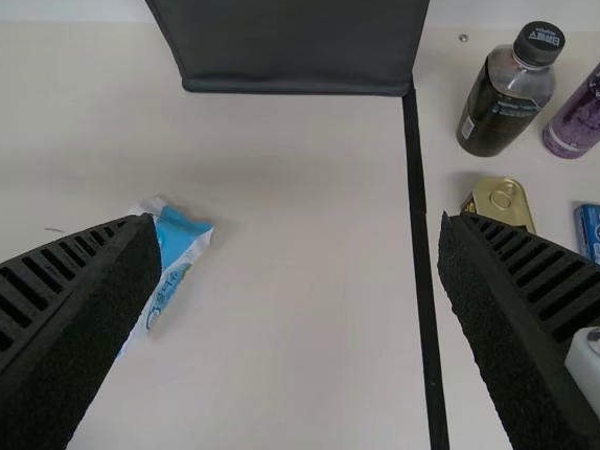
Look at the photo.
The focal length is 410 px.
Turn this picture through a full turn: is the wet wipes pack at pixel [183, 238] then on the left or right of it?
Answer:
left
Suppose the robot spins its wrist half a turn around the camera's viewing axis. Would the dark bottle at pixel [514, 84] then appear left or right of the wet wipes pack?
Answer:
left
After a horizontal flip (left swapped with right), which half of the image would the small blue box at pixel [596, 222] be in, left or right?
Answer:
left
